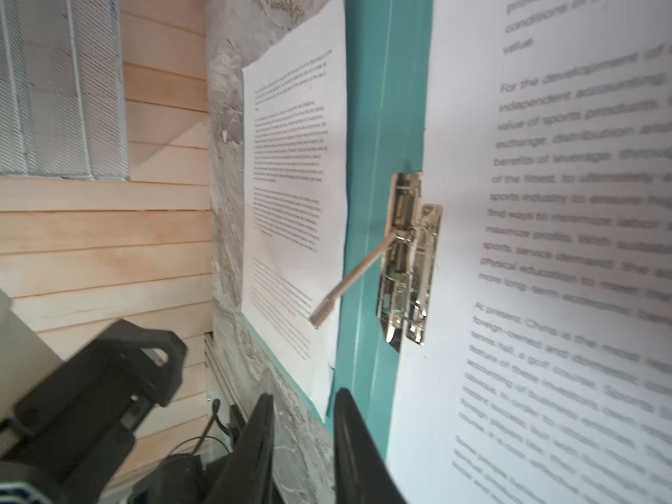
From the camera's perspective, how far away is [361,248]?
0.195 meters

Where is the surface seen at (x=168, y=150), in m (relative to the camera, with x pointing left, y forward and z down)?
(0.329, 0.509, -0.186)

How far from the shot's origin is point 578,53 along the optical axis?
0.340ft

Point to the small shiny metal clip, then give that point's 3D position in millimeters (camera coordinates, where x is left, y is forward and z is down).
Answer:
(406, 257), at (-37, 160, 3)

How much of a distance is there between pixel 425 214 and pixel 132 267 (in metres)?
0.583

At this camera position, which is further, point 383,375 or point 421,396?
point 383,375

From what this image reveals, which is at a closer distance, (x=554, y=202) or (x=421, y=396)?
(x=554, y=202)

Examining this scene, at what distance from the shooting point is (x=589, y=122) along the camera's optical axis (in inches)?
4.07

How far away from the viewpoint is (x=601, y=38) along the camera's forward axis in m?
0.099

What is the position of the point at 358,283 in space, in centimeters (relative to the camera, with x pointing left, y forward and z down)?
(-1.3, 20.1, 2.1)

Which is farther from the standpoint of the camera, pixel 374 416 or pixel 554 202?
pixel 374 416

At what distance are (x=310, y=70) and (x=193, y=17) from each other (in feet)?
1.483

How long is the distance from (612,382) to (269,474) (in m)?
0.113

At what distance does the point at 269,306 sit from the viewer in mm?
321

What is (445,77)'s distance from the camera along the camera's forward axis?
0.137 m

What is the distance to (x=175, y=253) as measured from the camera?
1.832 feet

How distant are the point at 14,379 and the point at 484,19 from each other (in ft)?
0.986

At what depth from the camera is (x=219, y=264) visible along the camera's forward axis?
1.616 ft
